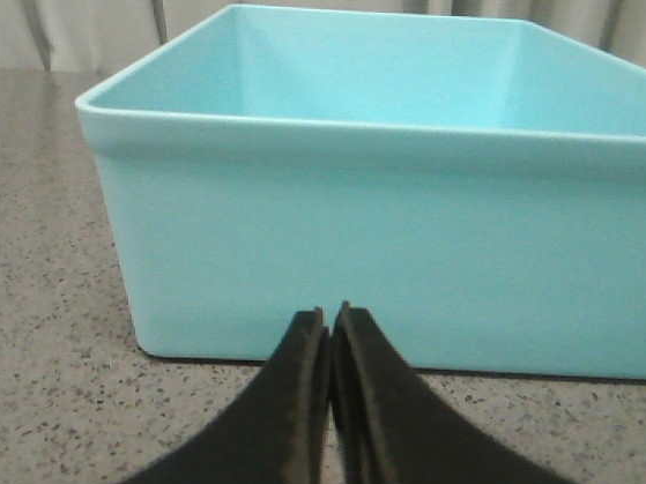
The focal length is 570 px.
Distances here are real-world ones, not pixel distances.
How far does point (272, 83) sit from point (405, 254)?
0.309m

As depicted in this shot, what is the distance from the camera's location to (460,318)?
21.0cm

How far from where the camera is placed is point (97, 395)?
20.9cm

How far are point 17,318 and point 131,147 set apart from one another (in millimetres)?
118

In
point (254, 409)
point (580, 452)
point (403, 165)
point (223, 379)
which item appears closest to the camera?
point (254, 409)

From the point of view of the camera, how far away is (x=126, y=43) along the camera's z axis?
629 millimetres

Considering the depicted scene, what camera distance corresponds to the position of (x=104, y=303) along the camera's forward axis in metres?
0.258

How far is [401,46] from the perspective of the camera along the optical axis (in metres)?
0.449

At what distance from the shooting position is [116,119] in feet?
0.557

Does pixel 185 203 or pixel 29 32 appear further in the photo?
pixel 29 32

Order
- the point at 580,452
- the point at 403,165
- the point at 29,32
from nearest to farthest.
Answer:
the point at 403,165
the point at 580,452
the point at 29,32

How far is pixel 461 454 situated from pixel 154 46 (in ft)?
2.122

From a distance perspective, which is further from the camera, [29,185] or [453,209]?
[29,185]

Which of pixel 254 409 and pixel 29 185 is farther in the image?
pixel 29 185

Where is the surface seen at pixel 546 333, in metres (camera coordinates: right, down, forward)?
(0.083, 0.034, 0.214)

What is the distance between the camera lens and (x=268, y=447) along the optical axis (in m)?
0.069

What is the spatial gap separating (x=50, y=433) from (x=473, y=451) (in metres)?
0.170

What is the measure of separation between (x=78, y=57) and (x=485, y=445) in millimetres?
688

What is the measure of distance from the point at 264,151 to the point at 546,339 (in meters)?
0.127

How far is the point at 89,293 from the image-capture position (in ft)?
0.866

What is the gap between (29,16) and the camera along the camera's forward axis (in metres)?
0.627

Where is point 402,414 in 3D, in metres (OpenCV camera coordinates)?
(0.011, 0.023, 0.078)

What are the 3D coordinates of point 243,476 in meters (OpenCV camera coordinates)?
(-0.008, 0.025, 0.062)
